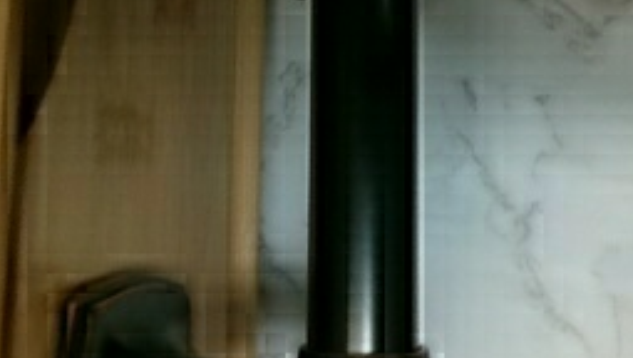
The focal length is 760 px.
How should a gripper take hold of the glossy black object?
Close the gripper gently across its narrow sides, since the smooth surface could be slippery.
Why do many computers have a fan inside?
The fan moves air past the hot parts to keep them from overheating.
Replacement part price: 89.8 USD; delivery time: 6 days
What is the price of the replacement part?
The replacement part costs 89.8 USD.
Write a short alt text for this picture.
Black bar over a marbled surface beside wood
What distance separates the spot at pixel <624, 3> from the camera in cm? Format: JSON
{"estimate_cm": 22.0}
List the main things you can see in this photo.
Wooden board, shiny black bar, dark rounded object, white marbled surface
